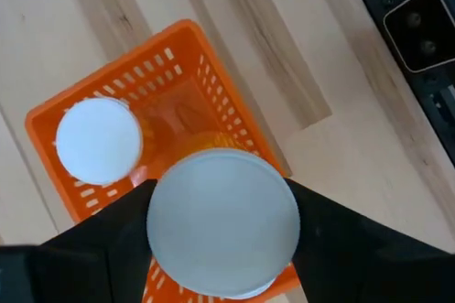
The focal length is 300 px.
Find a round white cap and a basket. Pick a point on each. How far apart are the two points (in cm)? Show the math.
Round white cap: pixel (222, 217), depth ≈ 8.7 cm
Basket: pixel (167, 78), depth ≈ 19.9 cm
Gap in the image plane ≈ 6.9 cm
Depth gap = 19.9 - 8.7 = 11.2 cm
Total distance = √(gap in the image plane² + depth gap²) = √(6.9² + 11.2²) = 13.2 cm
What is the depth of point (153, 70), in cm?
18.2
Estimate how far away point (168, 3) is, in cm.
21.6
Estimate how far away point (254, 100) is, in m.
0.211
